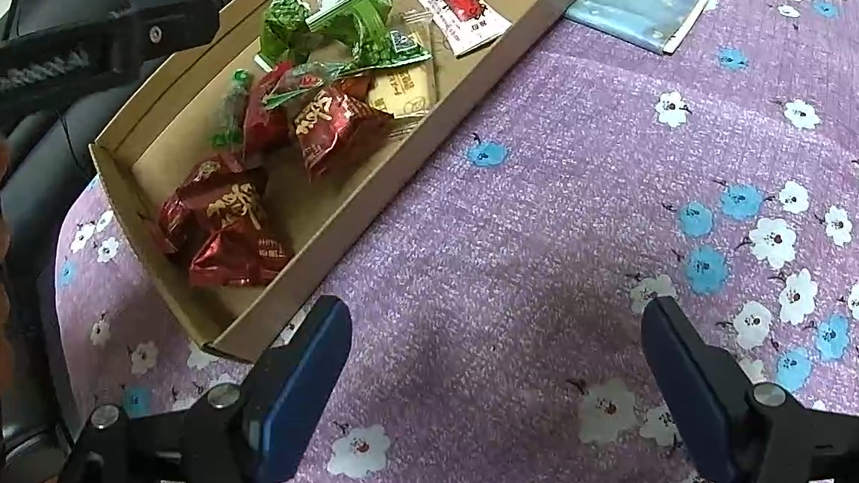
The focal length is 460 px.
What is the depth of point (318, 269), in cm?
18.2
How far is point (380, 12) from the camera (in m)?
0.245
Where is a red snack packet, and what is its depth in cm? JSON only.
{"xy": [337, 130], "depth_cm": 19.9}
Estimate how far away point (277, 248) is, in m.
0.190
